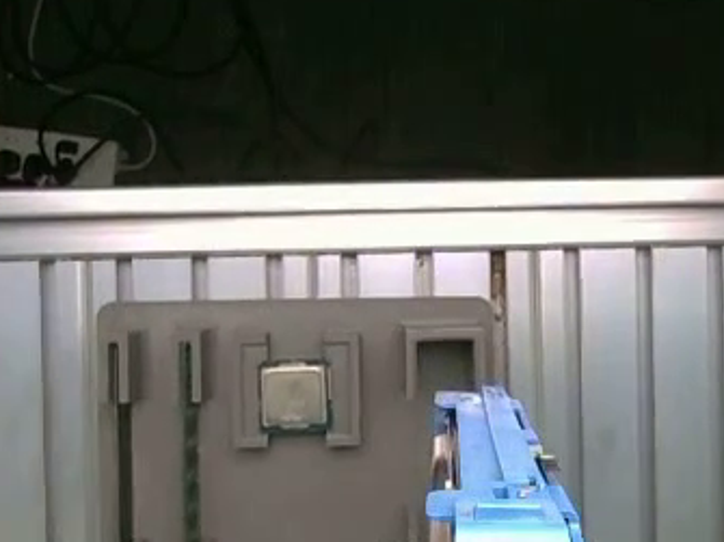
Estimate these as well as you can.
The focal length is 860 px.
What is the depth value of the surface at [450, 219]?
18.2 in.
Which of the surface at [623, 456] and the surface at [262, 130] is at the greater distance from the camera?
The surface at [262, 130] is further away.
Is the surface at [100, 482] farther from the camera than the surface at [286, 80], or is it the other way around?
It's the surface at [286, 80].
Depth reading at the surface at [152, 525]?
Depth: 18.0 in.
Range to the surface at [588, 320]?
Close to 18.1 in.
